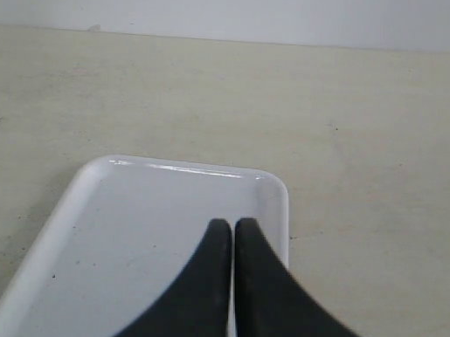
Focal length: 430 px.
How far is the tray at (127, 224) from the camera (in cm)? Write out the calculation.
True span ≈ 23.5 cm
Opposite edges: (3, 295), (274, 175)
Span in the image = √((274 − 3)² + (295 − 175)²) = 296 px
Depth = focal length × true span ÷ span in the image = 430 × 23.5 ÷ 296 = 34.1 cm
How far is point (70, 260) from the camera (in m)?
0.332
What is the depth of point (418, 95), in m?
0.565
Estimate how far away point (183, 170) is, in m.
0.416
